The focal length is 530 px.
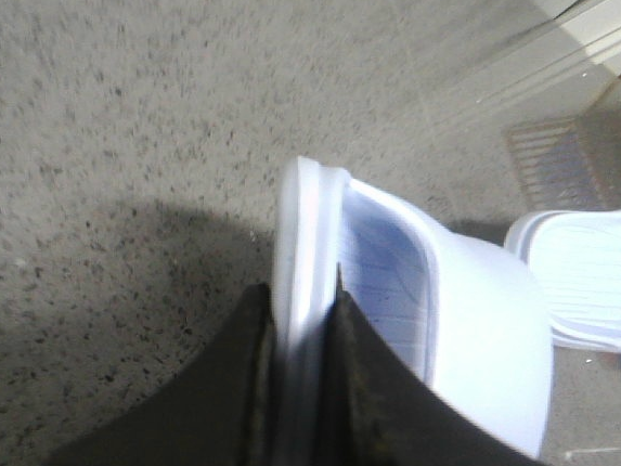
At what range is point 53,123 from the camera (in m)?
0.190

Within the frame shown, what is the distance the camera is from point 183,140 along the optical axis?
23.0 cm

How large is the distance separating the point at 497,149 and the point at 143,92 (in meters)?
0.368

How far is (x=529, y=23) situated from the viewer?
0.748m

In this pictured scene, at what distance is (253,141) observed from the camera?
26.2 centimetres

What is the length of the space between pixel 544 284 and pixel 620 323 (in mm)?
72

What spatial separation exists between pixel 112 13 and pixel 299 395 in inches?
7.52

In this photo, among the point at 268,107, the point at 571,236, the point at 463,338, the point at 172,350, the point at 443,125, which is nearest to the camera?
the point at 463,338

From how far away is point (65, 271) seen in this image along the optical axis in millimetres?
176

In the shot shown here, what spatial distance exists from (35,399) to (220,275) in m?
0.080

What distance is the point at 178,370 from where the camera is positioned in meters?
0.191

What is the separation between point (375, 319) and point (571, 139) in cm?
62.5

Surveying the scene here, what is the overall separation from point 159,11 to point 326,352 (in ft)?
0.660

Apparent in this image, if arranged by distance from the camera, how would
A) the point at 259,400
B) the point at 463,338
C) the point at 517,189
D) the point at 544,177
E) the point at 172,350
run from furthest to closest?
1. the point at 544,177
2. the point at 517,189
3. the point at 172,350
4. the point at 463,338
5. the point at 259,400

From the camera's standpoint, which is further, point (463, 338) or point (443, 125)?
point (443, 125)

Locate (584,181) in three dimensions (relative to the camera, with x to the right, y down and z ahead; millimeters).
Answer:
(339, -64, 666)

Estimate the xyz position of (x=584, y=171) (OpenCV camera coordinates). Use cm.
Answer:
(34.7, -7.8, 68.2)

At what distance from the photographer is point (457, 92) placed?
18.74 inches

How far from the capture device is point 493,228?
1.410 ft

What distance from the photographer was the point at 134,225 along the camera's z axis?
0.199m

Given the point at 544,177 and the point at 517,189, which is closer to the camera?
the point at 517,189

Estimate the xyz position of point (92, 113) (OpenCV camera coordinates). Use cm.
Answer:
(-8.4, -4.6, 20.3)

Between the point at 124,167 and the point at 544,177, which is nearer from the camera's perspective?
the point at 124,167
